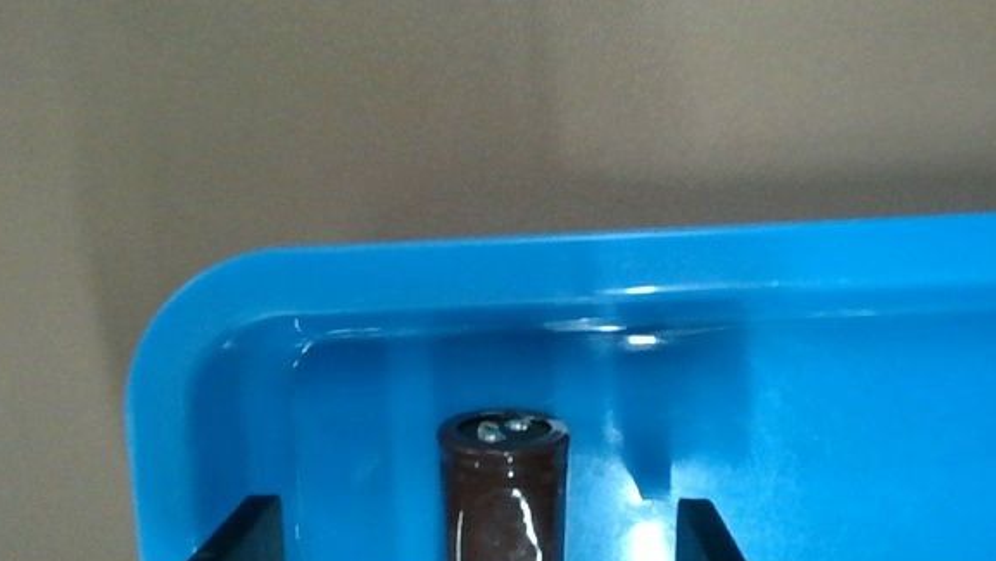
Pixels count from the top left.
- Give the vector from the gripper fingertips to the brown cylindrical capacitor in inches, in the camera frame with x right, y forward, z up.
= [0.3, -0.9, 0.9]
